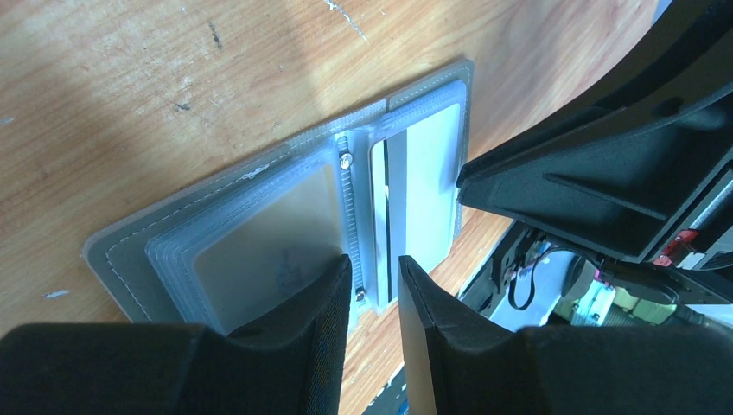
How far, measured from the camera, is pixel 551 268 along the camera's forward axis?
0.569 metres

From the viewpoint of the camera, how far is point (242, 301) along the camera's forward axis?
0.111 m

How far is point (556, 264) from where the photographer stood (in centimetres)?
59.3

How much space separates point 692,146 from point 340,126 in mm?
131

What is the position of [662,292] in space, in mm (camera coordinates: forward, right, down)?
(284, 223, 63)

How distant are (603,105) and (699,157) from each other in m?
0.039

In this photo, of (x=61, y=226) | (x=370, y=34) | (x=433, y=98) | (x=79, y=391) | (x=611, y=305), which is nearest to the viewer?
(x=79, y=391)

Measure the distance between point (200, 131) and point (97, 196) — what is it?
0.027 m

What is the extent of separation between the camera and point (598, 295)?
3758mm

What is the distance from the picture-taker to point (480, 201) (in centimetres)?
16.6

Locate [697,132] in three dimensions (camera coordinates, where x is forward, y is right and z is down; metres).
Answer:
(0.135, 0.119, -0.029)

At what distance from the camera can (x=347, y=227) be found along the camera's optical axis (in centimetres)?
13.9

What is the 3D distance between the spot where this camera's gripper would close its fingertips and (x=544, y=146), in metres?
0.084

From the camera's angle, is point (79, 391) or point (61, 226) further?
point (61, 226)

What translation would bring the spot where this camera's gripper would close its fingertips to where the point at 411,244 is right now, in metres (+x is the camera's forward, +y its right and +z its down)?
(0.024, 0.019, -0.003)

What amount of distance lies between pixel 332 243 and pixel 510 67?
0.489ft

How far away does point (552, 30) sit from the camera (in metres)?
0.230

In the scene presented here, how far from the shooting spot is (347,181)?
13.2 cm

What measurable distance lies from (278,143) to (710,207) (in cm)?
15.9

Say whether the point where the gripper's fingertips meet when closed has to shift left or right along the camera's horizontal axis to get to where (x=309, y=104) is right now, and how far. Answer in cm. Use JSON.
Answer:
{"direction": "left", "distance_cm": 1.9}

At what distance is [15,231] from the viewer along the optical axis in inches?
2.93

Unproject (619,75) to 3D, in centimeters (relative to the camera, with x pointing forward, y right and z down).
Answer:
(15.5, 10.3, -5.7)

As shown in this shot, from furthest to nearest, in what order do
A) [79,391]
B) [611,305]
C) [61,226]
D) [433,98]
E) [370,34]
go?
[611,305] > [433,98] > [370,34] > [61,226] > [79,391]

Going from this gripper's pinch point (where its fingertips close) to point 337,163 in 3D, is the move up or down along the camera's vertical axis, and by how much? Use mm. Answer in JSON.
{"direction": "up", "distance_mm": 34}

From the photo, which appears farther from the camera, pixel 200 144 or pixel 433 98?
pixel 433 98

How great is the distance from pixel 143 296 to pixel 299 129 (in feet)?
0.209

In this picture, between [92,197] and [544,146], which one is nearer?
[92,197]
